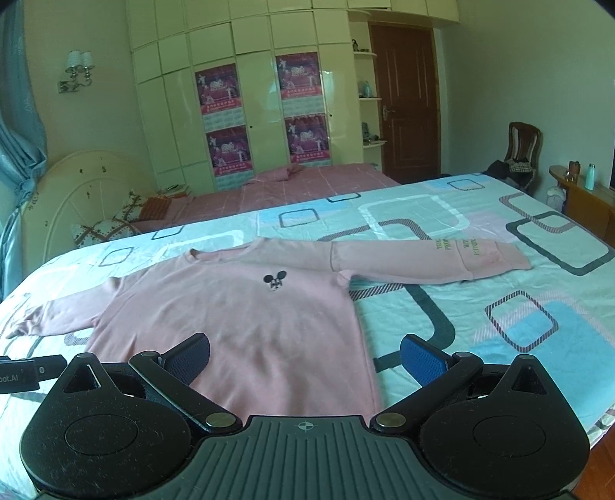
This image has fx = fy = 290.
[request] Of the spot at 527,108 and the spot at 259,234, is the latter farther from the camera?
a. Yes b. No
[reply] b. No
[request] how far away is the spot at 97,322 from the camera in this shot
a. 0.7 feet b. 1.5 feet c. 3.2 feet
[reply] b. 1.5 feet
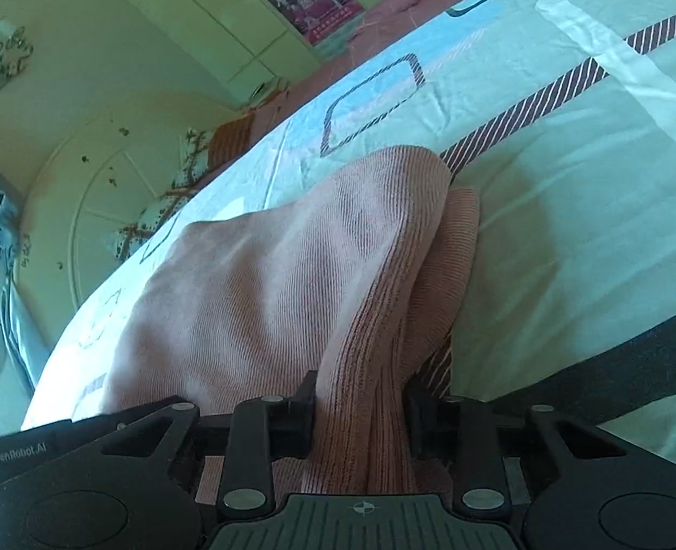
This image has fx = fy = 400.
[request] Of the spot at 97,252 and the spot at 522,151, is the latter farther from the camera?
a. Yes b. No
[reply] b. No
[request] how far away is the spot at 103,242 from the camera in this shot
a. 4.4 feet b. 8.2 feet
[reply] a. 4.4 feet
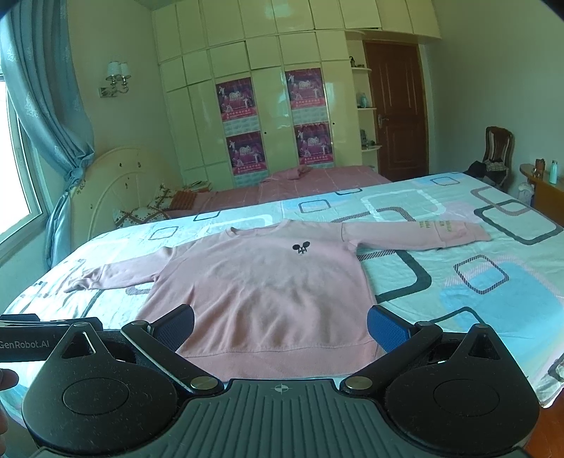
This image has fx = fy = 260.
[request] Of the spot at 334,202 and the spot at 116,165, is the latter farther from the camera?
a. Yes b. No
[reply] a. Yes
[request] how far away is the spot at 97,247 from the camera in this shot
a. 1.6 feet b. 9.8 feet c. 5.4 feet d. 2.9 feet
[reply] d. 2.9 feet
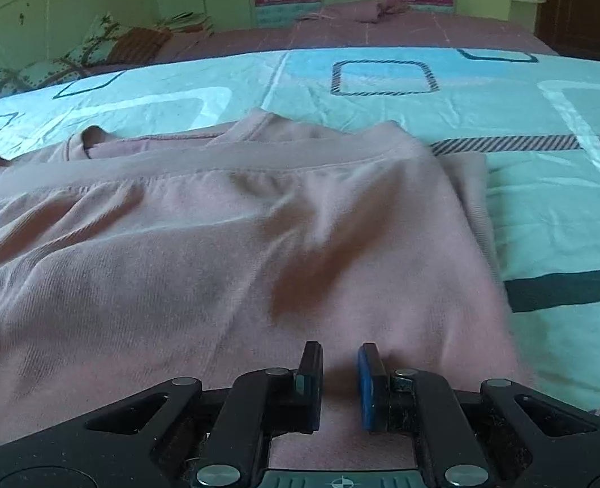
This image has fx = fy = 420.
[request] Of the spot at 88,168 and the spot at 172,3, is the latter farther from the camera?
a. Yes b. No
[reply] a. Yes
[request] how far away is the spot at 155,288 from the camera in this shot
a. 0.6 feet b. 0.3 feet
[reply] a. 0.6 feet
